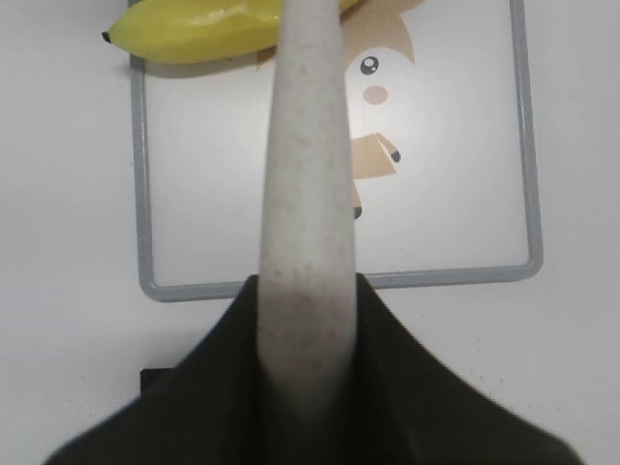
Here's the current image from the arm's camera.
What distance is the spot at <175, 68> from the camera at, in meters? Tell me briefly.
Close to 0.263 m.
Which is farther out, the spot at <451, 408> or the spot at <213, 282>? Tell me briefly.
It would be the spot at <213, 282>.
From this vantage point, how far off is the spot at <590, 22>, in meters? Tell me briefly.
Its depth is about 0.270 m.
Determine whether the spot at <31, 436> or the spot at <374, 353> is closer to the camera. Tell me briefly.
The spot at <374, 353> is closer.
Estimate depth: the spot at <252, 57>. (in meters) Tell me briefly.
0.263 m.
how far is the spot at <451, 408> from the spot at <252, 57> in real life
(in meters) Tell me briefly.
It comes to 0.233 m.
